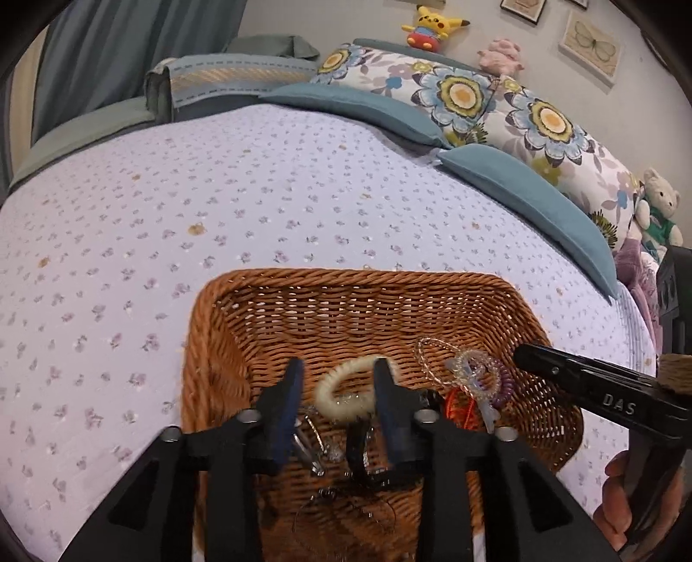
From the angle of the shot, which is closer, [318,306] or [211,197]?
[318,306]

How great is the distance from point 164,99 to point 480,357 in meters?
1.204

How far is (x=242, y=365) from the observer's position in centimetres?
17.4

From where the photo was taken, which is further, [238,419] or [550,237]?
[550,237]

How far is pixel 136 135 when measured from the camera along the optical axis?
46.6 cm

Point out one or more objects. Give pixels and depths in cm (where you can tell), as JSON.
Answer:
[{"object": "brown wicker basket", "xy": [346, 276], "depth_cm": 19.3}, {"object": "cream coil hair tie", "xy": [346, 400]}, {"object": "lilac flower-print cover", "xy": [259, 194], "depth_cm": 35.0}]

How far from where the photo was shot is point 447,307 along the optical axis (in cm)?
23.4

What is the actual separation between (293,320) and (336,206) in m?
0.232

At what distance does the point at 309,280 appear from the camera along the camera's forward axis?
183mm

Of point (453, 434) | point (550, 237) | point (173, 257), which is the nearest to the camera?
point (453, 434)

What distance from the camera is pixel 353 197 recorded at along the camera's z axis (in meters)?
0.405

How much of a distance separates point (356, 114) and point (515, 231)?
0.539m

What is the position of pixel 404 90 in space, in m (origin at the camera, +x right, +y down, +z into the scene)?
(0.219, -0.705, 0.696)

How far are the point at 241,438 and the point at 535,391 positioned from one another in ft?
0.817

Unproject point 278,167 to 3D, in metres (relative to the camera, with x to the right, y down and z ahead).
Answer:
(-0.108, -0.224, 0.422)

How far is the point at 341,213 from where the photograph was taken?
36.0 cm

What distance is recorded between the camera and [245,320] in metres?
0.178

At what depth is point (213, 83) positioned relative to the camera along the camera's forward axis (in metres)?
0.607
